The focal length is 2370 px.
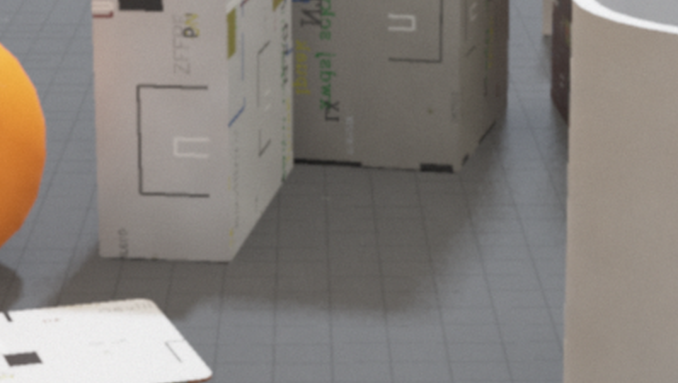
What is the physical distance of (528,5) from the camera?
860 mm

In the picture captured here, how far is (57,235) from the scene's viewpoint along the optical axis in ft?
1.877

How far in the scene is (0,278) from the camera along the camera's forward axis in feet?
1.768

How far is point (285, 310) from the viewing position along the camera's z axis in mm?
515

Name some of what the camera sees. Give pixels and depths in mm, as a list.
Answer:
- box [193, 87]: 538 mm

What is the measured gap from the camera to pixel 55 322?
505 millimetres

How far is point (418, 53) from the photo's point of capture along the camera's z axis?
621 mm
